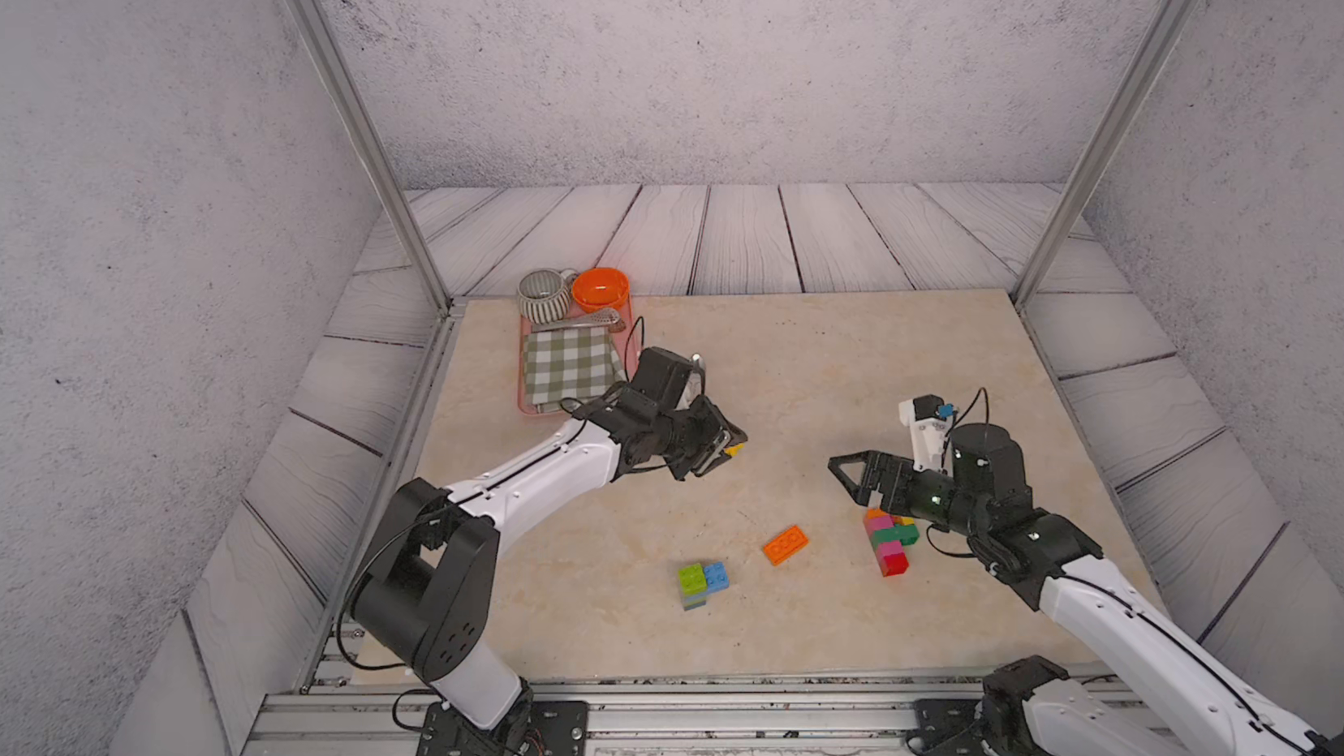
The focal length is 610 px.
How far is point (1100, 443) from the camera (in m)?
1.045
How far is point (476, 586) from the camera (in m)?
0.457
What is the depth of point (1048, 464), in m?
0.992
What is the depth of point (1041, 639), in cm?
82.1
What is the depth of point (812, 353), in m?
1.159
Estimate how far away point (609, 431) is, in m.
0.625
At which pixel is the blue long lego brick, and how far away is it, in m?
(717, 574), 0.825 m
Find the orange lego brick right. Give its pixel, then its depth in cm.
(785, 546), 90.2 cm
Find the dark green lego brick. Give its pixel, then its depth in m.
(899, 532), 0.891 m
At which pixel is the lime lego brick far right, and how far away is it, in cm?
(691, 577), 80.3 cm
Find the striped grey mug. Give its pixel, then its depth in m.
(540, 292), 1.227 m
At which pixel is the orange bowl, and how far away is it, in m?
(597, 290), 1.206 m
